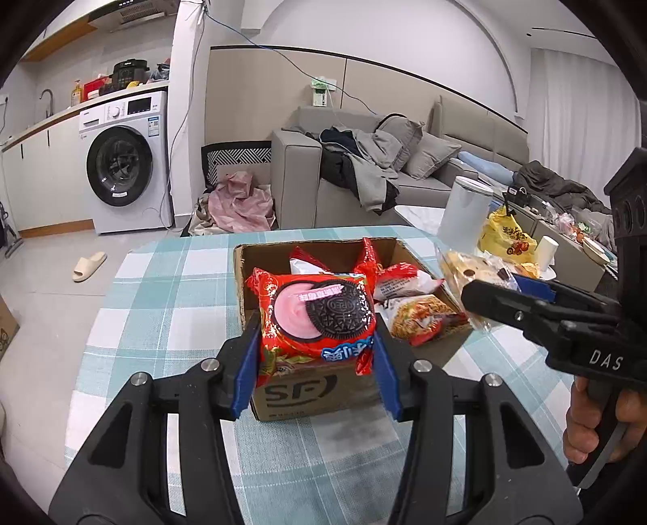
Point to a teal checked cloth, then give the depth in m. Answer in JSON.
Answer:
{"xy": [169, 291], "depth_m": 0.390}

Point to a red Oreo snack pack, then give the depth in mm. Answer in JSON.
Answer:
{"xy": [317, 319], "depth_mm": 105}

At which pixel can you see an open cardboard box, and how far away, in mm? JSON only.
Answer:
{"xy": [307, 393], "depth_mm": 200}

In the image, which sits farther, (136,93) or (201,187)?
(201,187)

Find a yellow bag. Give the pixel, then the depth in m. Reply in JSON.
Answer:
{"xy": [505, 234], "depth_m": 0.865}

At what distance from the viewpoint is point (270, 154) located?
1.954m

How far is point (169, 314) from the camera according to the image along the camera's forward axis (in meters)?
0.346

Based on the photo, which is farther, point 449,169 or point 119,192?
point 449,169

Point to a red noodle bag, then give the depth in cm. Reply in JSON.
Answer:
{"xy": [420, 316], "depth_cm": 21.4}

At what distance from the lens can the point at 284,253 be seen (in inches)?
12.73

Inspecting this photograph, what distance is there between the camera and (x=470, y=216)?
0.769 m

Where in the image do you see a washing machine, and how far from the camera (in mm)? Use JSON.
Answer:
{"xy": [125, 161], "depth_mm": 1240}

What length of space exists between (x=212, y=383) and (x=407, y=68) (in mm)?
2725

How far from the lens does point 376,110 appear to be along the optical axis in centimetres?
199.9

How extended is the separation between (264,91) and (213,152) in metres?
0.686

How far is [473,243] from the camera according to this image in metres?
0.829

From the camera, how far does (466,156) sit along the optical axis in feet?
7.035

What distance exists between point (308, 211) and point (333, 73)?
1322mm

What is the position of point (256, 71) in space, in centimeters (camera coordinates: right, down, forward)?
(-50.2, -149.4, 158.2)

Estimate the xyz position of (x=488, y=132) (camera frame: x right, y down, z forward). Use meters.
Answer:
(2.145, -1.532, 2.301)

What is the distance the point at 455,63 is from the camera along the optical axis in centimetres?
185.5

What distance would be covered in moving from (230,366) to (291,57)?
2.257 metres
